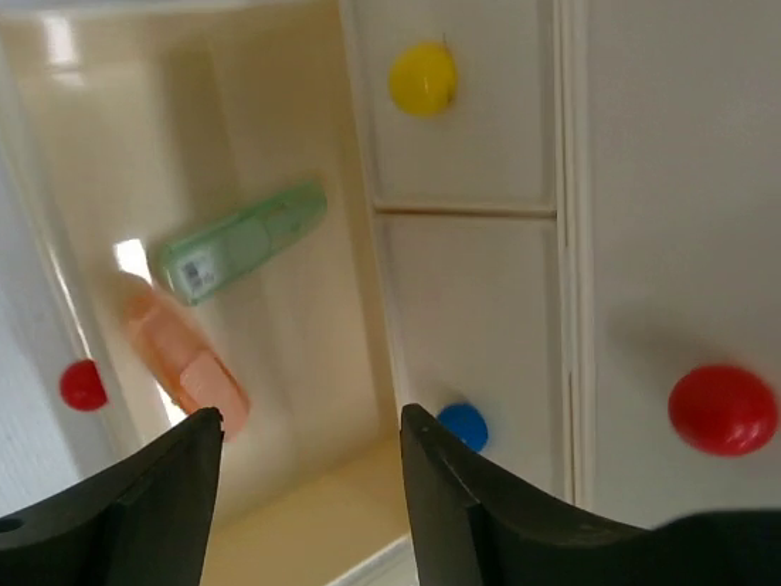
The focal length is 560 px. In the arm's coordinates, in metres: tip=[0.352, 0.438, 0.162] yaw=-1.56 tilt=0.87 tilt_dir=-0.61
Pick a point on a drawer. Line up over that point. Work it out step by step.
Drawer: at (484, 155)
Going straight down, the gripper lands at: (168, 347)
Offset right in the picture ≈ 0.050 m
Offset up in the picture ≈ 0.068 m
Picture right, in the arm's axes = (cos(yaw), sin(yaw)) = (cos(-1.56), sin(-1.56)) = (0.011, -1.000)
Picture up, in the arm's axes = (-sin(yaw), cos(yaw)) = (1.000, 0.011)
Move = offset right * picture right + offset up * picture up = 0.050 * (0.011, -1.000) + 0.068 * (1.000, 0.011) = (0.069, -0.049) m
New position = tip + move = (0.352, 0.438) + (0.069, -0.049) = (0.421, 0.389) m
Distance to move = sqrt(0.069^2 + (-0.049)^2) = 0.085 m
Already lined up (within 0.02 m)? 0.085 >= 0.02, so no
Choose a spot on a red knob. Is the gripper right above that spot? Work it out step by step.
Red knob: at (722, 407)
Going straight down, the gripper lands at: (168, 347)
Offset right in the picture ≈ 0.052 m
Offset up in the picture ≈ 0.011 m (measured in the arm's xy plane; from this camera angle, the point appears below the landing spot)
Picture right, in the arm's axes = (cos(yaw), sin(yaw)) = (cos(-1.56), sin(-1.56)) = (0.011, -1.000)
Picture up, in the arm's axes = (-sin(yaw), cos(yaw)) = (1.000, 0.011)
Move = offset right * picture right + offset up * picture up = 0.052 * (0.011, -1.000) + 0.011 * (1.000, 0.011) = (0.012, -0.052) m
New position = tip + move = (0.352, 0.438) + (0.012, -0.052) = (0.364, 0.386) m
Distance to move = sqrt(0.012^2 + (-0.052)^2) = 0.053 m
Lined up (within 0.02 m)? 0.053 >= 0.02, so no
